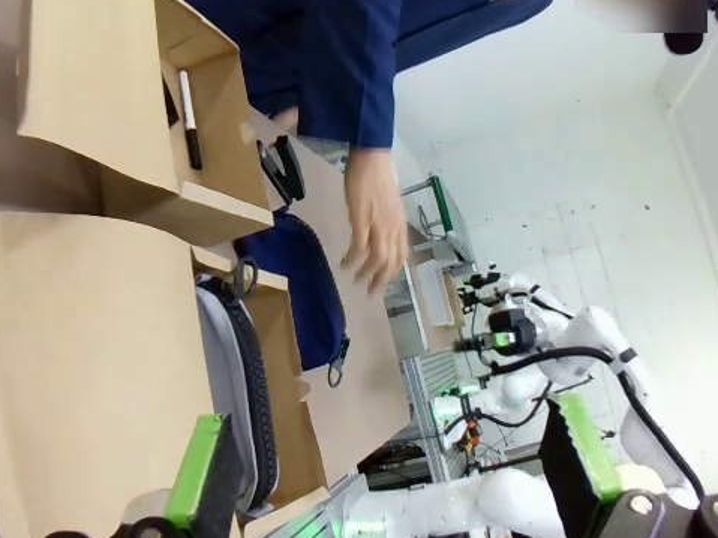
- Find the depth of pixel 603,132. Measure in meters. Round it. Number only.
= 3.6
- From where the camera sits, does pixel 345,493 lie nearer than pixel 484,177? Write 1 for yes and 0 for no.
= 1
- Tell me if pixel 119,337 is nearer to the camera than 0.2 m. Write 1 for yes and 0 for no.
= 0
